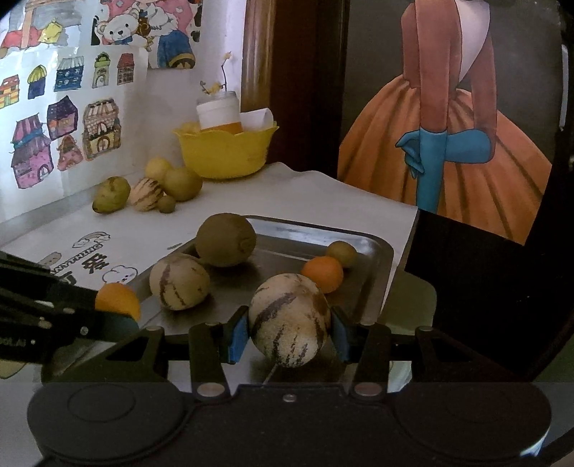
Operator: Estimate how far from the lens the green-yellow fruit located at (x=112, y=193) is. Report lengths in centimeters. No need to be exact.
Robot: 34cm.
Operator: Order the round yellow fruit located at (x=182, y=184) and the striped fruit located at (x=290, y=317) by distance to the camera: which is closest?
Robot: The striped fruit.
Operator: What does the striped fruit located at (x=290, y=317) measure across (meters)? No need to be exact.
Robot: 0.04m.
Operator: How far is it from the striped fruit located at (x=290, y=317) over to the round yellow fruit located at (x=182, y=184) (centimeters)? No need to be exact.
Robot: 33cm.
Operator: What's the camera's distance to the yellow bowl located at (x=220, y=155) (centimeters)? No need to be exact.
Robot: 43cm.
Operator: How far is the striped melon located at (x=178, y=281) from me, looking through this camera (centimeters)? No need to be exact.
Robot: 19cm.
